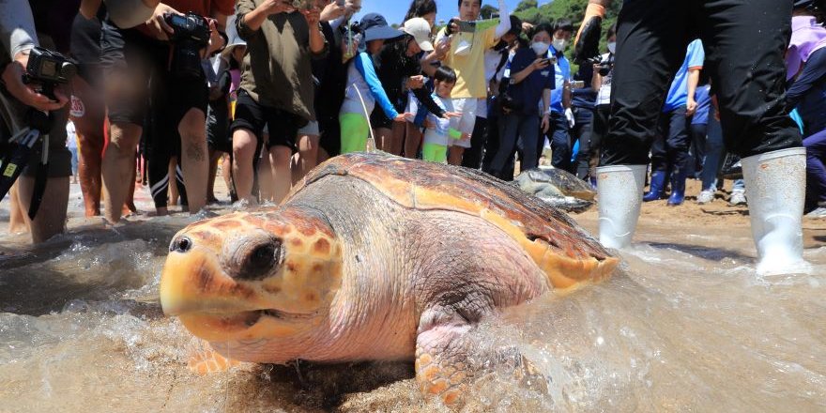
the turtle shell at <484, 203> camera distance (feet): 4.1
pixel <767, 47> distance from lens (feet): 4.9
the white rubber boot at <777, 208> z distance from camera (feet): 5.0
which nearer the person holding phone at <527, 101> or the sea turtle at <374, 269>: sea turtle
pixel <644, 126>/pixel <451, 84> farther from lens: pixel <451, 84>
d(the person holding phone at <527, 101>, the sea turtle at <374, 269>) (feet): 10.8
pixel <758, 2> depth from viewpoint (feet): 5.0
